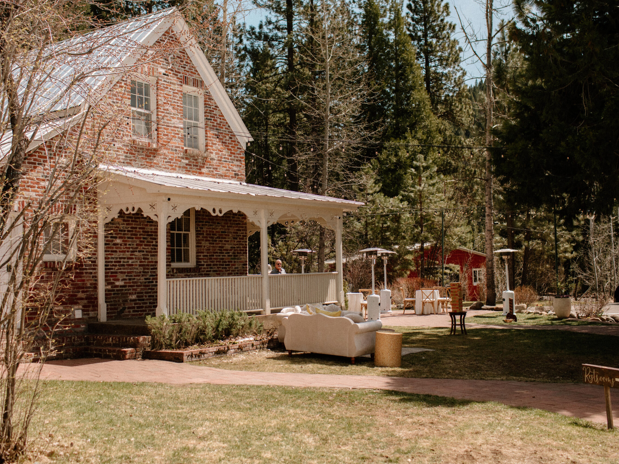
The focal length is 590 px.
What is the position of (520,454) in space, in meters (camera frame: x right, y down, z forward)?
(1.93, 2.04, 5.48)

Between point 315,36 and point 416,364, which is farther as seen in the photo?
point 315,36

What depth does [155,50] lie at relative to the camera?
7.89 m

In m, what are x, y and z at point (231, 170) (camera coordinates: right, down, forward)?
(-2.15, -1.70, 16.19)

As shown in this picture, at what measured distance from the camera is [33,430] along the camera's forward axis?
572cm

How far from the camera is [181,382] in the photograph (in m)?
8.68

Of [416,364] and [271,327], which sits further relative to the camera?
[271,327]

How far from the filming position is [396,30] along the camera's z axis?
122ft

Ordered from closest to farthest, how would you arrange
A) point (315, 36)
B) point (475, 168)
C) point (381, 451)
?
1. point (381, 451)
2. point (315, 36)
3. point (475, 168)

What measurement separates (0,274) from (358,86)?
27567 mm

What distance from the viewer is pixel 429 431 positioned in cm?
620

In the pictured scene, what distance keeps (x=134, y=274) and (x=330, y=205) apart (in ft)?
17.2

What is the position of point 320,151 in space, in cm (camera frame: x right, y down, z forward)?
(51, -386, 2836)

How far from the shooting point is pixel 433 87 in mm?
41002

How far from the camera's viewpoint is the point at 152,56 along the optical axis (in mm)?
7819

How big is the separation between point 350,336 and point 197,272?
5.68 m

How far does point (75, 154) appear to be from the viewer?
15.6 feet

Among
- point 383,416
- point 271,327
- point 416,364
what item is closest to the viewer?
point 383,416

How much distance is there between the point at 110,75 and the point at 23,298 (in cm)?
475

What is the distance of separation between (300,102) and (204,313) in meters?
20.3

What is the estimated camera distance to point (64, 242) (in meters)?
11.8

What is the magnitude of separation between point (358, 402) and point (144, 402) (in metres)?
2.66

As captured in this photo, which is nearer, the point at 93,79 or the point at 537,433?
the point at 537,433
